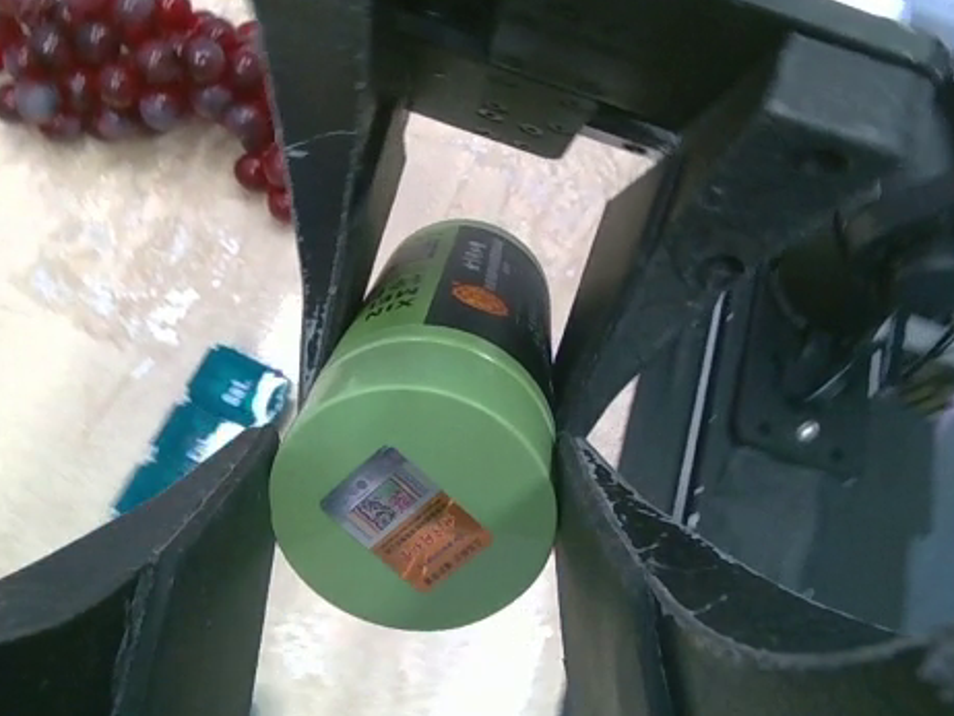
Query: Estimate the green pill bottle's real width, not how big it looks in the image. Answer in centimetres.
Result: About 4.5 cm.
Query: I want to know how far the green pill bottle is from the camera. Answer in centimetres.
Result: It's 13.5 cm away.
